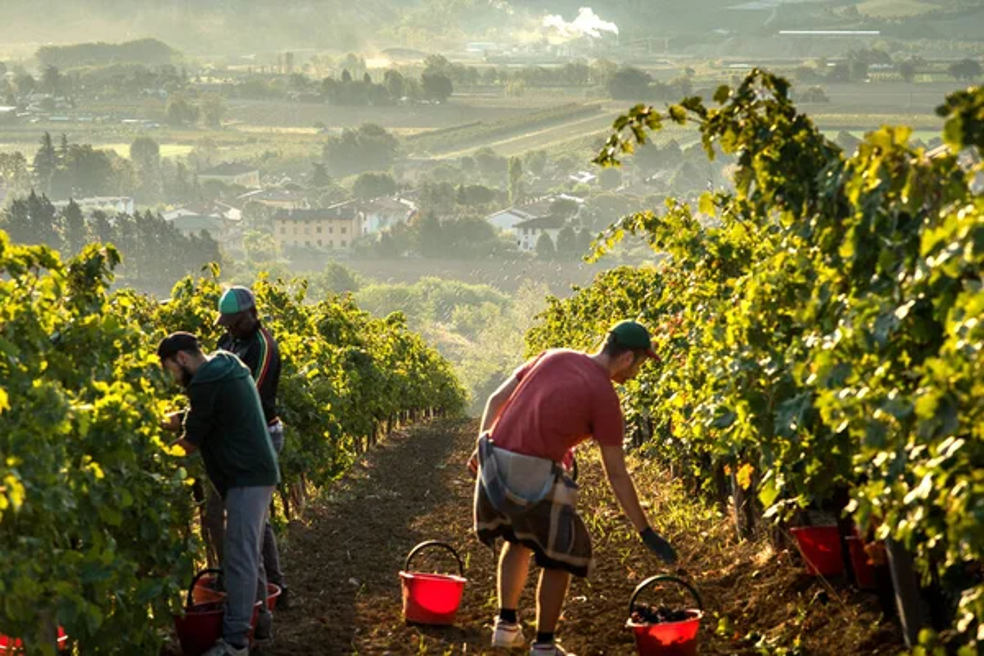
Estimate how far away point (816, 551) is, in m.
8.98
